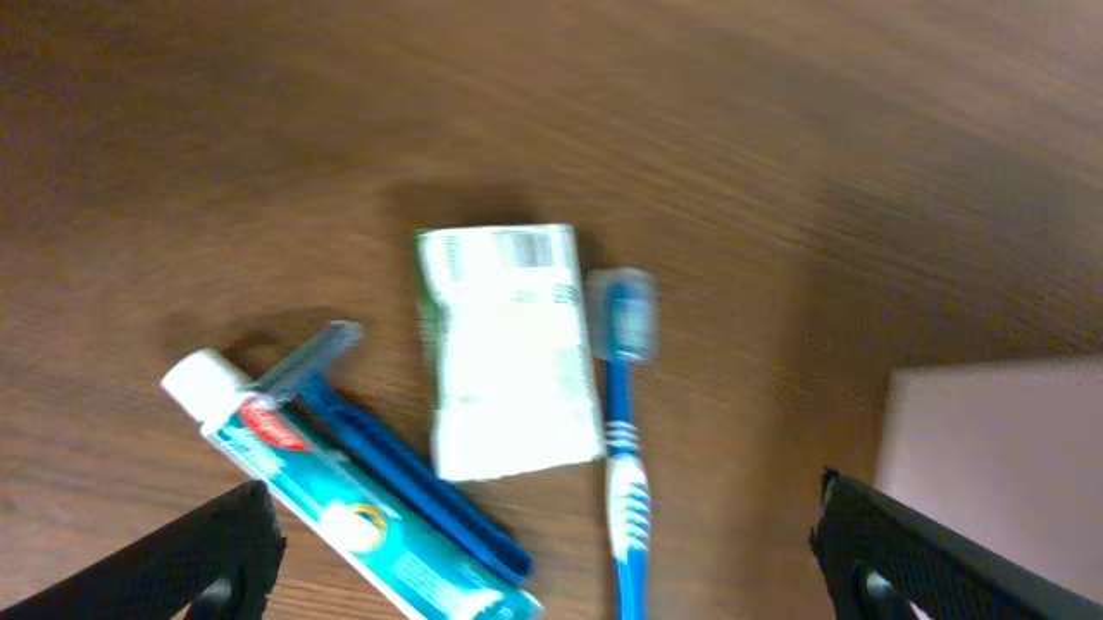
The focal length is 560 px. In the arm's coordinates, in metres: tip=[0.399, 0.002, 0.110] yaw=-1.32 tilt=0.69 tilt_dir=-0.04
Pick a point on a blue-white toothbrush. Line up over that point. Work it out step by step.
Blue-white toothbrush: pixel (623, 291)
Going straight down, the gripper lands at: (483, 466)
Error right in the picture: about 0.053 m
Error up in the picture: about 0.066 m
Picture right, in the arm's axes = (cos(yaw), sin(yaw)) = (cos(-1.32), sin(-1.32)) = (0.248, -0.969)
Picture up, in the arm's axes = (-sin(yaw), cos(yaw)) = (0.969, 0.248)
Move = error right * picture right + error up * picture up = 0.053 * (0.248, -0.969) + 0.066 * (0.969, 0.248) = (0.077, -0.035) m
Goal = tip + move = (0.399, 0.002) + (0.077, -0.035) = (0.476, -0.033) m
Distance to move = sqrt(0.077^2 + (-0.035)^2) = 0.085 m
Already lined up (within 0.02 m)? 0.085 >= 0.02, so no
